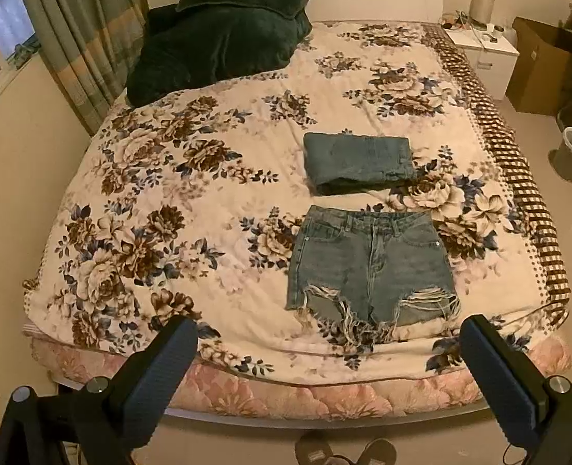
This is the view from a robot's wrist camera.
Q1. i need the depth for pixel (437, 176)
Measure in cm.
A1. I'd estimate 87.2 cm.

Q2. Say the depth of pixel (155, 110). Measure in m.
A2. Approximately 1.265 m.

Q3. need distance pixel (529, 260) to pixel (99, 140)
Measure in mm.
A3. About 1697 mm apart.

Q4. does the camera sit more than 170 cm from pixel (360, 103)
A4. Nope

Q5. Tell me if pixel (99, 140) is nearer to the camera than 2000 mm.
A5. Yep

